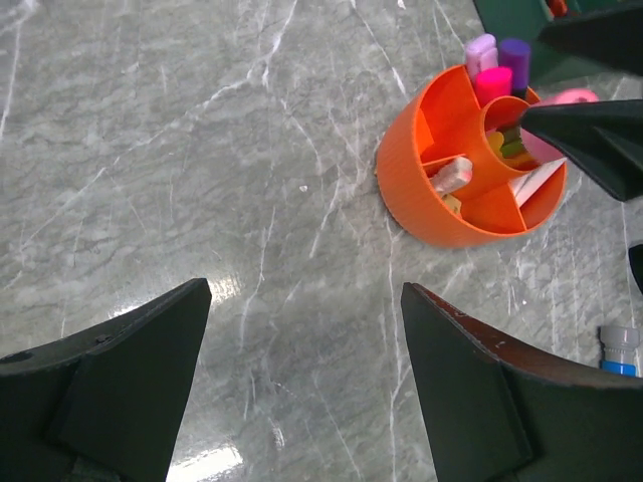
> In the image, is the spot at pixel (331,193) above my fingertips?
yes
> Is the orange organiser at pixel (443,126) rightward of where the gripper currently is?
yes
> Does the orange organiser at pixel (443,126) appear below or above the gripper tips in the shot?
above
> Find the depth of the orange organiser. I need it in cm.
35.7
